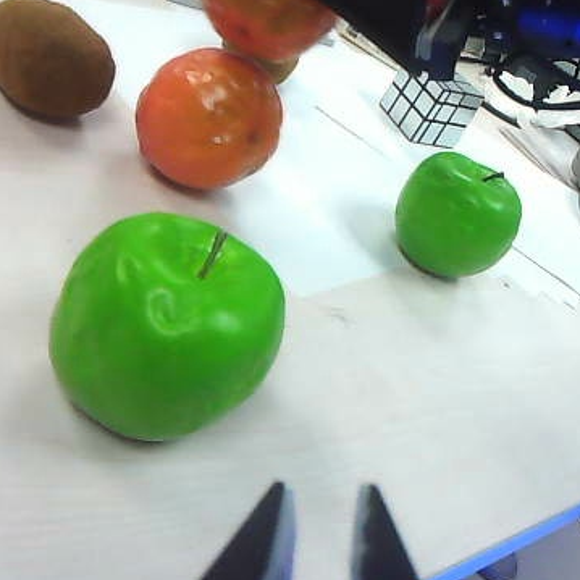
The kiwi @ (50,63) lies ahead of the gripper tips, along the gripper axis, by 29 centimetres.
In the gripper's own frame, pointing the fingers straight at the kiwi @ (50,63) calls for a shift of 17 centimetres to the left and 4 centimetres down.
